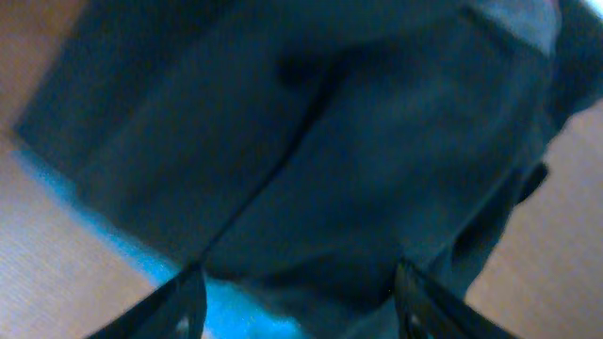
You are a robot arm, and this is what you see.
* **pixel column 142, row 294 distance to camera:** 20.4 cm
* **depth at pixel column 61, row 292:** 19.3 cm
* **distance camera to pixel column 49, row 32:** 21.1 cm
